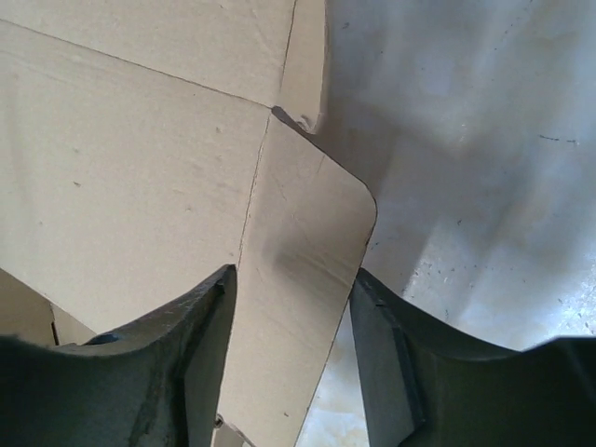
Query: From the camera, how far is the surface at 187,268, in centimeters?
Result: 19.2
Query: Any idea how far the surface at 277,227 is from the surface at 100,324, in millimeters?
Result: 161
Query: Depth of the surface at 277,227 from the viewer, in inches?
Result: 6.3
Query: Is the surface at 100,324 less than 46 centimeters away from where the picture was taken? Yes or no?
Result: Yes.
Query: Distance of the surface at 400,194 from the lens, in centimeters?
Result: 17.7
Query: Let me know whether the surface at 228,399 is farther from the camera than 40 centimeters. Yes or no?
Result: No.
